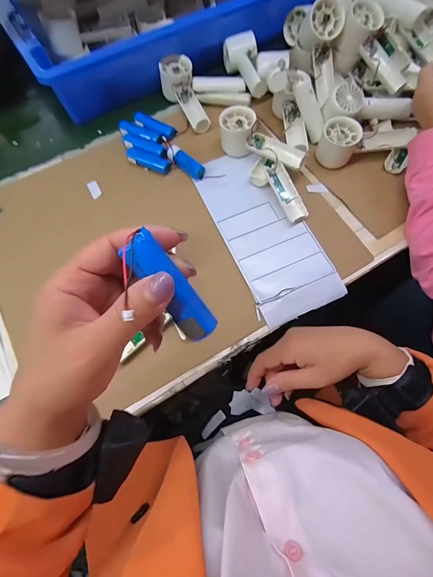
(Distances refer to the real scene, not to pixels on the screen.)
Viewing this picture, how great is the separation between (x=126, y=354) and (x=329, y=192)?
39.6 cm

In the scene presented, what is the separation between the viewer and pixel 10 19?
0.481m

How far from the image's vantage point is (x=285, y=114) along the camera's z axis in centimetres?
49.8

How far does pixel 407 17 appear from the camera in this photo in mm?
480

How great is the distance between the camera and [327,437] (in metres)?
0.248

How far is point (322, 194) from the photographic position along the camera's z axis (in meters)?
0.476

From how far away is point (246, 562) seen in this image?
185 millimetres

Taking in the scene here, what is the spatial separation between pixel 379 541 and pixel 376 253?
35.5cm

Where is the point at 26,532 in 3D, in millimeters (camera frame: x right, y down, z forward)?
(-116, 149, 180)

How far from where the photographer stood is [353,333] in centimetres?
30.8

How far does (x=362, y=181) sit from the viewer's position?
18.78 inches

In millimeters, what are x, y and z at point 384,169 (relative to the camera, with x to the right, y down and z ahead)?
(274, -194, 479)

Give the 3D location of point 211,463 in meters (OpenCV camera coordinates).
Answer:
(-0.006, 0.178, 0.300)

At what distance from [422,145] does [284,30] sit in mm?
399

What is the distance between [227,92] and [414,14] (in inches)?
12.42

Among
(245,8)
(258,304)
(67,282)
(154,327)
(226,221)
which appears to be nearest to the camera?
(67,282)

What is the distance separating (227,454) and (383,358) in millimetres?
190

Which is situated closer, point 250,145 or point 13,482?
point 13,482

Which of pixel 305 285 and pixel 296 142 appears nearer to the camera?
pixel 305 285

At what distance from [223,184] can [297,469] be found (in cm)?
40.2

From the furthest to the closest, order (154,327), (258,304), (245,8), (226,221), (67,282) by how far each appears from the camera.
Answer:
(245,8), (226,221), (258,304), (154,327), (67,282)

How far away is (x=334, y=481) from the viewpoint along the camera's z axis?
215mm
